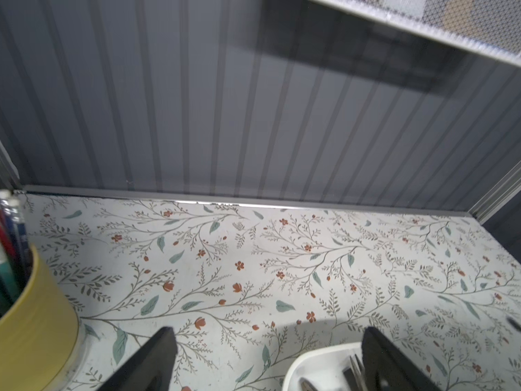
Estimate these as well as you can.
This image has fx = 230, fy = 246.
* **range to the single yellow pencil cup at x=25, y=340 from gripper tips:** 21cm
